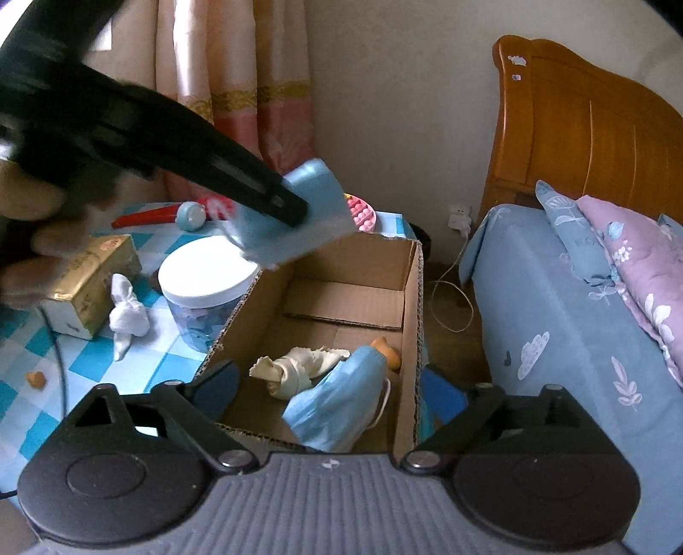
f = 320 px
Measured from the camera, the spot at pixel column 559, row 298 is 524 millimetres away.
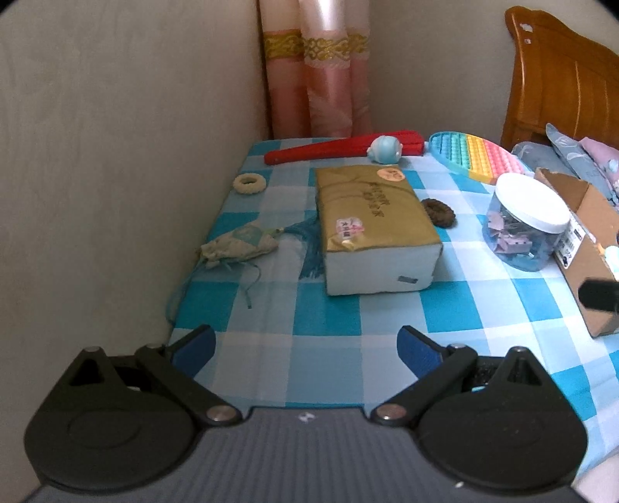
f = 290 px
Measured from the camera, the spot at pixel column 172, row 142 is 225 millimetres away.
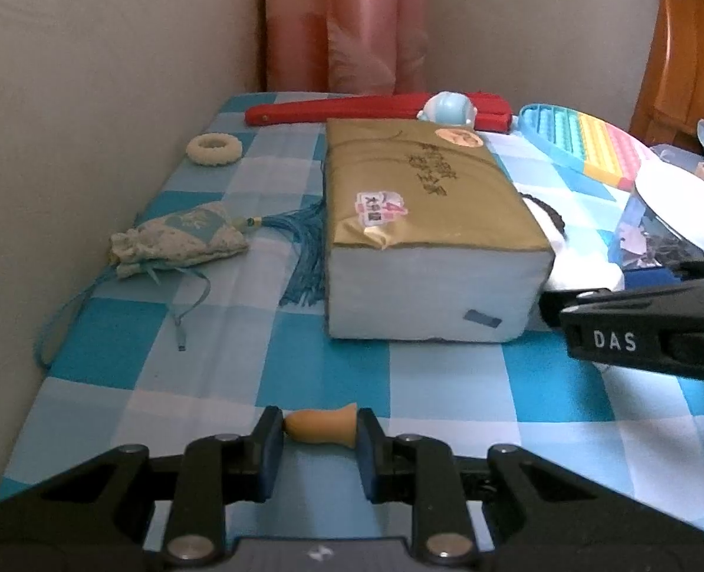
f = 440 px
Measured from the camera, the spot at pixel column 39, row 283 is 167 millimetres away.
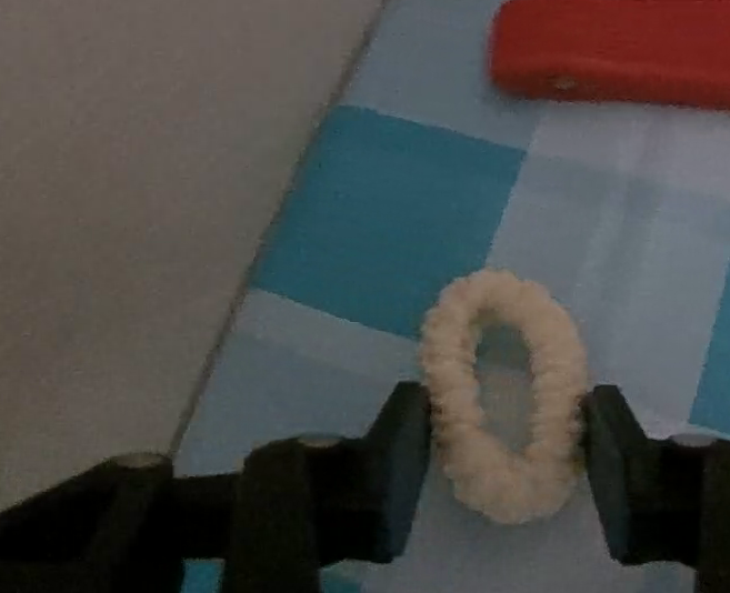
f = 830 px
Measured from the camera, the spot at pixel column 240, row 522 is 84 millimetres away.
